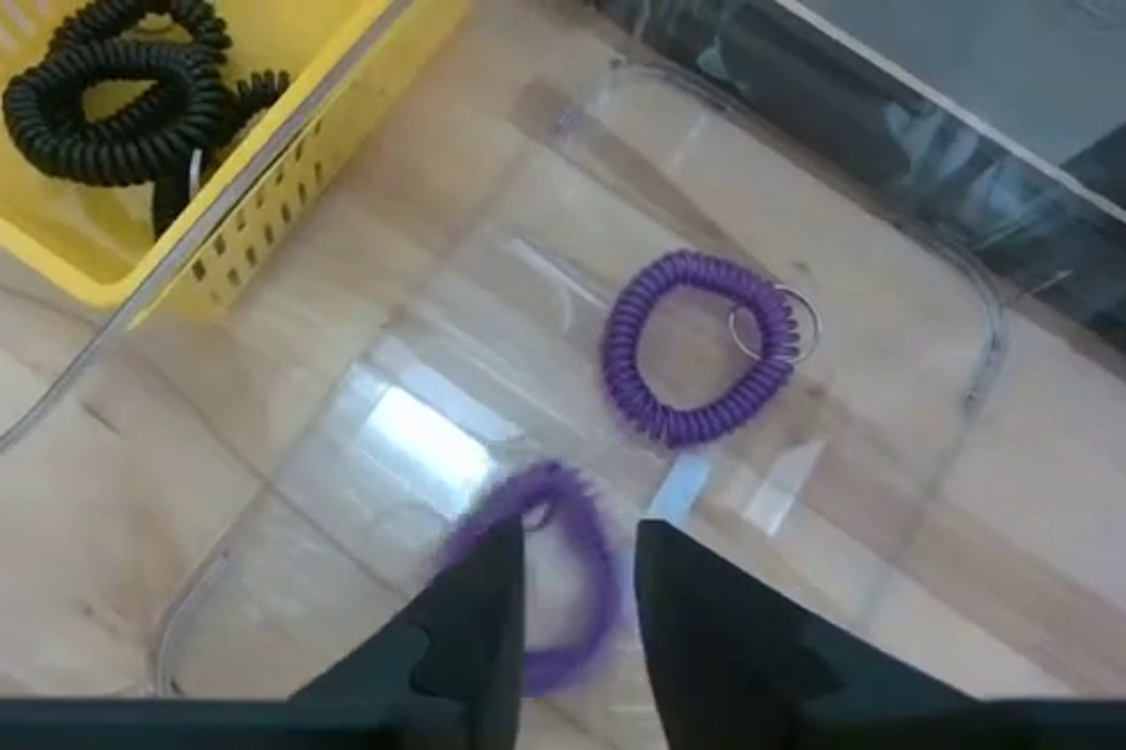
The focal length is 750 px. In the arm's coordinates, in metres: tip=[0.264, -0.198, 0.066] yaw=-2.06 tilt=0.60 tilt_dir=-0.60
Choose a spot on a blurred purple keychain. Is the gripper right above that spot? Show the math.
Blurred purple keychain: pixel (565, 517)
Spot straight below the gripper: (528, 566)
Offset right in the image ~ 0.010 m
Offset up in the image ~ 0.012 m
Image right, in the arm's axes = (cos(yaw), sin(yaw)) = (cos(-2.06), sin(-2.06)) = (-0.470, -0.883)
Image up, in the arm's axes = (-sin(yaw), cos(yaw)) = (0.883, -0.470)
Move = offset right * image right + offset up * image up = 0.010 * (-0.470, -0.883) + 0.012 * (0.883, -0.470) = (0.006, -0.014) m
Goal = tip + move = (0.264, -0.198) + (0.006, -0.014) = (0.270, -0.212) m
Distance to move = sqrt(0.006**2 + (-0.014)**2) = 0.015 m
Lined up (within 0.02 m)? 0.015 < 0.02, so yes
